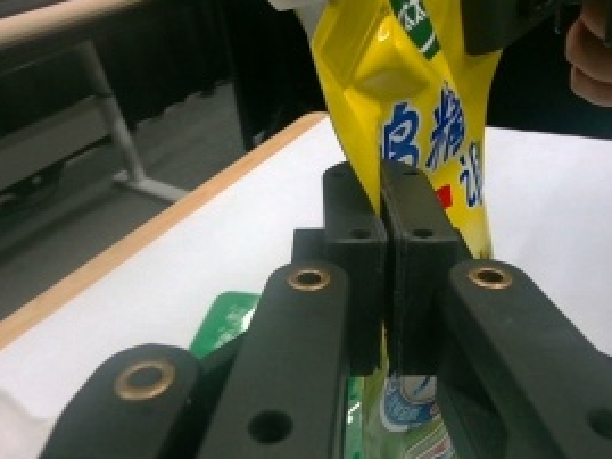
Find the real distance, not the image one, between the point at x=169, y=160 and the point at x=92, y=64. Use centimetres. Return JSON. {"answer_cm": 57}
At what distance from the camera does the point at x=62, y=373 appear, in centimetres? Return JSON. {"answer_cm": 39}
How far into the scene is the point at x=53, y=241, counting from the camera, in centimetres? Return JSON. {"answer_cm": 183}
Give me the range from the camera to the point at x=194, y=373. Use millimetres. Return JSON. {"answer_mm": 62}
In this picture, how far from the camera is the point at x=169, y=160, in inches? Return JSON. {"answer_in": 88}
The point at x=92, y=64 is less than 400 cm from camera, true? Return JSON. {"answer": true}
